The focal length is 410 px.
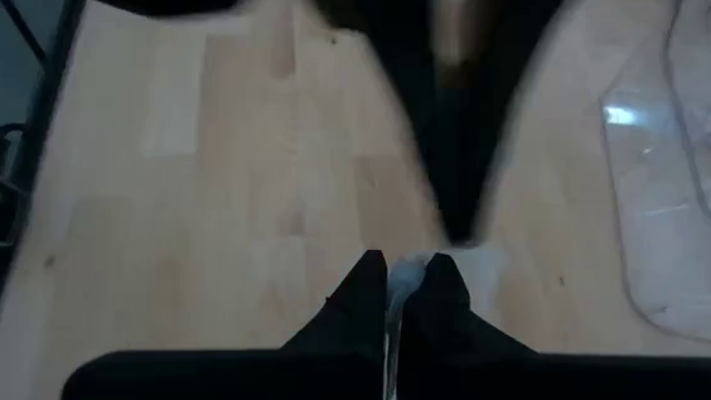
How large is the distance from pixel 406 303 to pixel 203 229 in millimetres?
253

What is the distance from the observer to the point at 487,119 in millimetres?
104

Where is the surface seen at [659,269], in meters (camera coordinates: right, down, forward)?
(0.235, 0.054, 0.323)

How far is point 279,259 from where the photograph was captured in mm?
294

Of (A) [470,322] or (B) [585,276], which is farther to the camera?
(B) [585,276]

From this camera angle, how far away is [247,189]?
31.6 centimetres

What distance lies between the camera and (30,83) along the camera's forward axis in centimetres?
34.0

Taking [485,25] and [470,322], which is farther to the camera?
[485,25]

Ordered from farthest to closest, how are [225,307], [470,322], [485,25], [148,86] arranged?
[148,86]
[225,307]
[485,25]
[470,322]

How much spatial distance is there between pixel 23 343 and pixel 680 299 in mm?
459

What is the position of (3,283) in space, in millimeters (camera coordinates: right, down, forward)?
(-239, 56, 266)

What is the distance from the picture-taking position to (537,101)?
1.273ft

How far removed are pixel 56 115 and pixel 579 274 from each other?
438 mm

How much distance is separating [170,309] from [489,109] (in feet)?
0.82

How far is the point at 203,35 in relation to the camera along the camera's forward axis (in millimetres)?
384

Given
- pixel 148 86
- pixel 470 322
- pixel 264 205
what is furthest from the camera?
pixel 148 86

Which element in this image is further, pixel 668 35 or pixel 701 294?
pixel 668 35

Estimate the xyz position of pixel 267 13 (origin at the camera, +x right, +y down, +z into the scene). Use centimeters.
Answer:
(-8.9, -18.8, 40.6)

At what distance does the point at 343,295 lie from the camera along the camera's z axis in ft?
0.25

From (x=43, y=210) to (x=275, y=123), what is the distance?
7.36 inches

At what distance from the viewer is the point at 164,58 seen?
0.37 meters

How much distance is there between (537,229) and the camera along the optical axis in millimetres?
327

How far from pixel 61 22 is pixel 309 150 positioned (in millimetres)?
279
